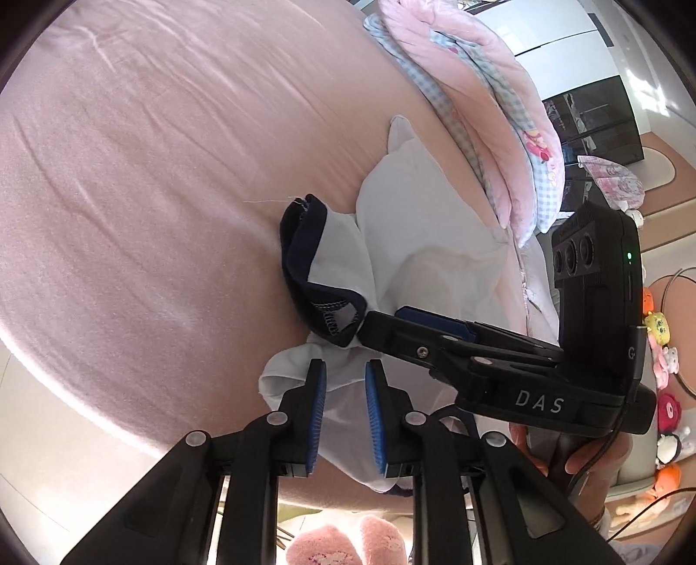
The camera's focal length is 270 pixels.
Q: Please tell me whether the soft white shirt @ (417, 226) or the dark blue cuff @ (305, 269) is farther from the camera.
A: the soft white shirt
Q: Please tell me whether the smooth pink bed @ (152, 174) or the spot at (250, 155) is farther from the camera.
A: the spot at (250, 155)
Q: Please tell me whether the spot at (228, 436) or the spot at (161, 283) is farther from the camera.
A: the spot at (161, 283)
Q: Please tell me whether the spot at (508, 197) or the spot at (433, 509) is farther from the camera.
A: the spot at (508, 197)
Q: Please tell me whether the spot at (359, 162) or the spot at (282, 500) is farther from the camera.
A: the spot at (359, 162)
